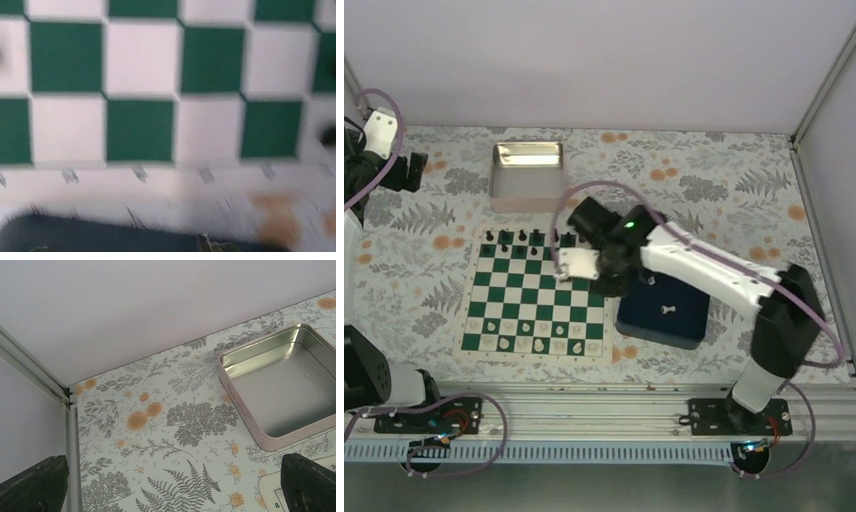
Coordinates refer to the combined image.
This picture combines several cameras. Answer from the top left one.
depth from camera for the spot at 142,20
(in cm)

19.6cm

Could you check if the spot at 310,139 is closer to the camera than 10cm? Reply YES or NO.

NO

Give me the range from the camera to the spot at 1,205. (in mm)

205mm

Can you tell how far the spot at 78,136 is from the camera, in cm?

20.4cm

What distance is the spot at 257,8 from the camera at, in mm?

208mm

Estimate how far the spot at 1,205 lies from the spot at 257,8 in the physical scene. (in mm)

167mm

